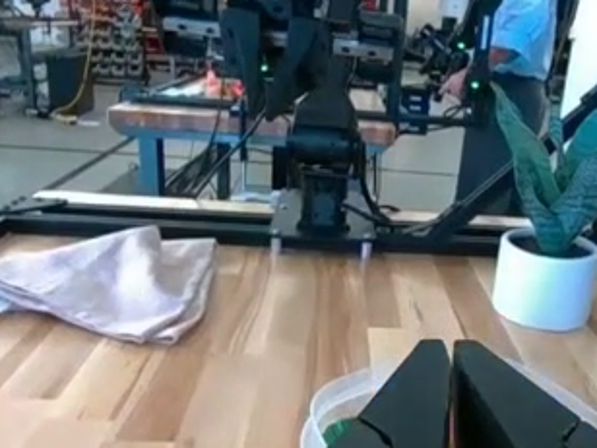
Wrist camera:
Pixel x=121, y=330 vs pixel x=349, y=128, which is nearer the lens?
pixel x=121, y=330
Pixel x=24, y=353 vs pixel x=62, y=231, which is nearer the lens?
pixel x=24, y=353
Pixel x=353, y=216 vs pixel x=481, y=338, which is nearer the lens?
pixel x=481, y=338
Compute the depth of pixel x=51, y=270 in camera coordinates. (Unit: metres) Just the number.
0.607
